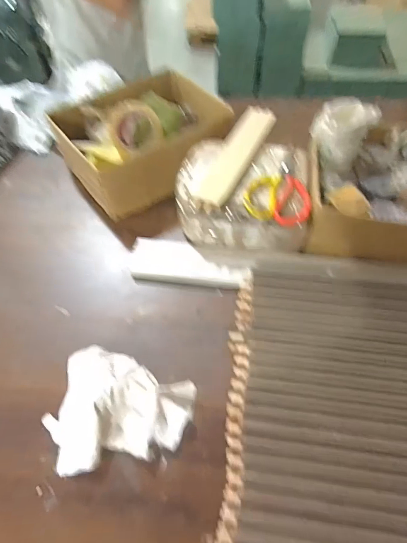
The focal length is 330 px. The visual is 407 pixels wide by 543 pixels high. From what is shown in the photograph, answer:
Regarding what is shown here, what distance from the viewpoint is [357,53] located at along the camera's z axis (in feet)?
4.282

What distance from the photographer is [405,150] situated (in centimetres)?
60.9

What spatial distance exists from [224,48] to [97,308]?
971mm

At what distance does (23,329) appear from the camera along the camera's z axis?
556mm

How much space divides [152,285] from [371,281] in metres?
0.368

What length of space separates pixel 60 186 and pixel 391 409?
743mm

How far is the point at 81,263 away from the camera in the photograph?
0.622 m

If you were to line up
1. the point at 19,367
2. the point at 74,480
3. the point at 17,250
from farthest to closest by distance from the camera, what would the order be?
the point at 17,250, the point at 19,367, the point at 74,480

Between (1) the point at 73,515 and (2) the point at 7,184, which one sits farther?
(2) the point at 7,184

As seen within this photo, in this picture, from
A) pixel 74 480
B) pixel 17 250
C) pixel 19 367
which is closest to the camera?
pixel 74 480

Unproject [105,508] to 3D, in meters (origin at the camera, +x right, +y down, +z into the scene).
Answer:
(-0.122, 0.297, 0.411)

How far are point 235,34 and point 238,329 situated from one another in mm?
987

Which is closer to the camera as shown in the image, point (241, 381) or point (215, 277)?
point (241, 381)

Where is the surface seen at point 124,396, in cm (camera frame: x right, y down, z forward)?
(-10.8, 17.2, 45.2)

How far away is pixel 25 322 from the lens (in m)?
0.561

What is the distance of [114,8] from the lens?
81.8 centimetres

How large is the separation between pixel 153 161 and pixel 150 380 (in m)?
0.404

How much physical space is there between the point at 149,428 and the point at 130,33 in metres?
1.103

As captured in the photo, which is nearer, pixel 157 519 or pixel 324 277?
pixel 157 519

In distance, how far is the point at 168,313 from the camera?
55.4cm

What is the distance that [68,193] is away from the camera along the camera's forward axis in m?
0.728

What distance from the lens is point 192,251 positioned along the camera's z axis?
61.4 cm

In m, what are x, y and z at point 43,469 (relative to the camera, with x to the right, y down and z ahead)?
(-0.216, 0.267, 0.442)
